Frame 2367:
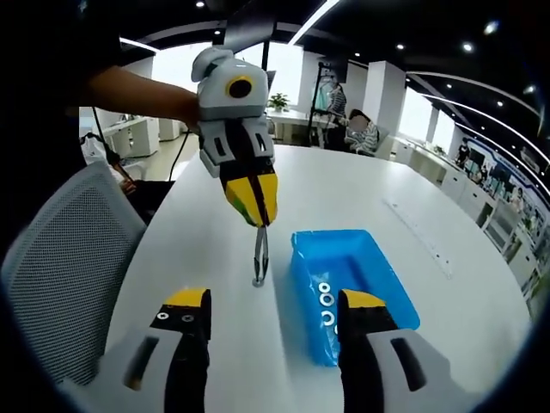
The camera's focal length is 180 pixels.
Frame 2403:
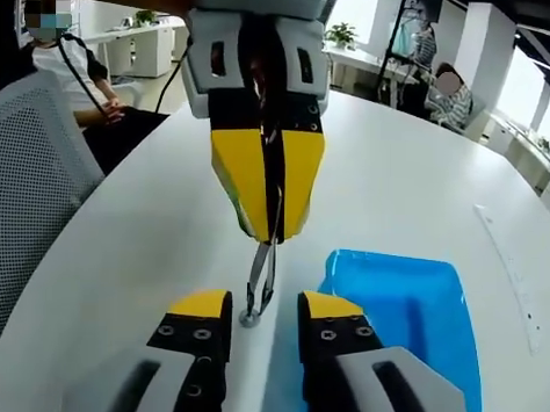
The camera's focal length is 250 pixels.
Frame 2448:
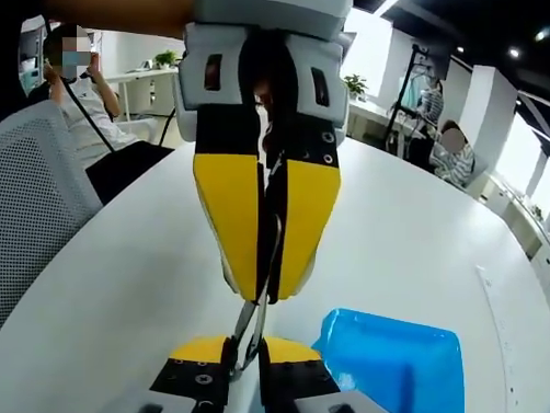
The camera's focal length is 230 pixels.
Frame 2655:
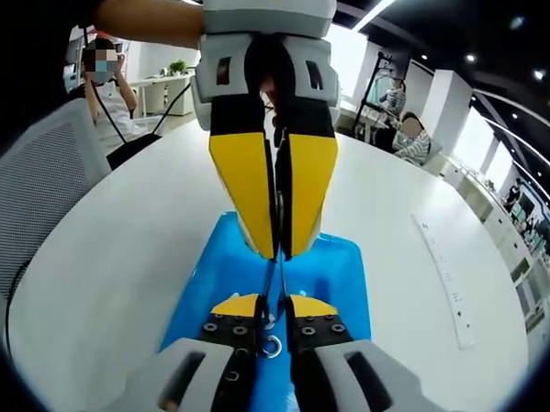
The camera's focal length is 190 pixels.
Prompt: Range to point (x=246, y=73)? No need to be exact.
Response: 8 centimeters

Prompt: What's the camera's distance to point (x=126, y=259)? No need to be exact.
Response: 15 centimeters

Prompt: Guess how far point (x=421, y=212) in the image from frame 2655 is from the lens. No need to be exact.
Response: 36 centimeters

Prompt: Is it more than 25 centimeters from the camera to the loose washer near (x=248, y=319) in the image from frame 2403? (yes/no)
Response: no

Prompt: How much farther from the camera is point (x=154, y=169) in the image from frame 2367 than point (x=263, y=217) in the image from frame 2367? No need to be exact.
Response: 199 centimeters

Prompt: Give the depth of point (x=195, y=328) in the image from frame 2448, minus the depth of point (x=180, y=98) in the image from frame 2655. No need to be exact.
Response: -251 centimeters

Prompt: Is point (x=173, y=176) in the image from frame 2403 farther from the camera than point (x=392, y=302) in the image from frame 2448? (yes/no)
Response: yes

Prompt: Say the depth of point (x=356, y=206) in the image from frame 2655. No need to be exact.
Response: 31 centimeters

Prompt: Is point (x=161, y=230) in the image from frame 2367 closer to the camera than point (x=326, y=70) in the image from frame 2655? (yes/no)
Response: no

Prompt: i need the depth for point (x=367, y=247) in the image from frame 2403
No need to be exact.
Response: 24 centimeters

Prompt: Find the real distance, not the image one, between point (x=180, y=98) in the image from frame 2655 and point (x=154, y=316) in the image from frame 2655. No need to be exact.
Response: 352 centimeters

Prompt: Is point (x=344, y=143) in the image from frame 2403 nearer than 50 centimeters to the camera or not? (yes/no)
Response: yes

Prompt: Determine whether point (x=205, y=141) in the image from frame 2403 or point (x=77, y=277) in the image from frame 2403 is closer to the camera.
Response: point (x=77, y=277) in the image from frame 2403

